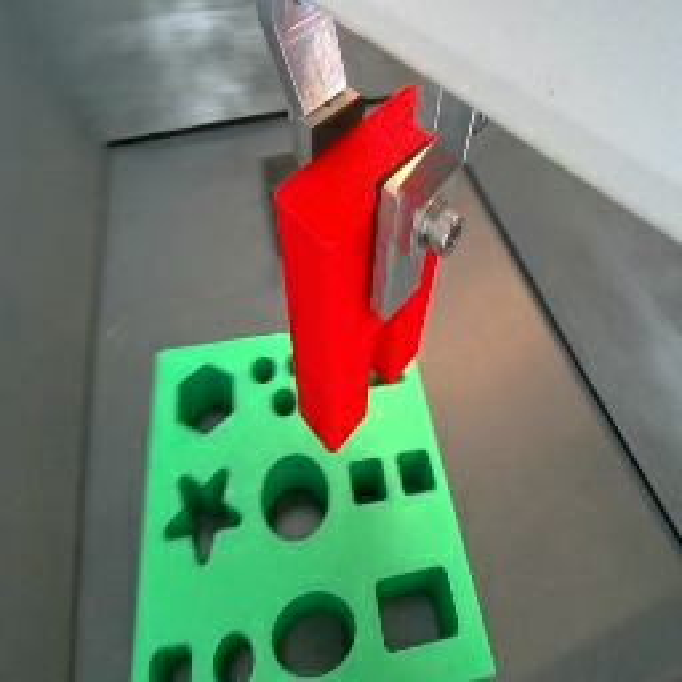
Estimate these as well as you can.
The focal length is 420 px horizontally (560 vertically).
Query: The spot at (115, 73) nearer to the lens than the spot at (299, 470)?
A) No B) Yes
Result: A) No
Query: closer one? the spot at (169, 310) / the spot at (491, 217)
A) the spot at (491, 217) B) the spot at (169, 310)
Result: B) the spot at (169, 310)
Query: How far does the spot at (446, 616) lie from the point of view of this shot?
A) 51 centimetres B) 30 centimetres
Result: B) 30 centimetres
Query: Say the depth of the spot at (371, 408).
A) 35 centimetres B) 20 centimetres
Result: A) 35 centimetres
Query: Depth of the spot at (547, 480) from the viewer?
A) 38 centimetres B) 9 centimetres C) 19 centimetres
Result: A) 38 centimetres
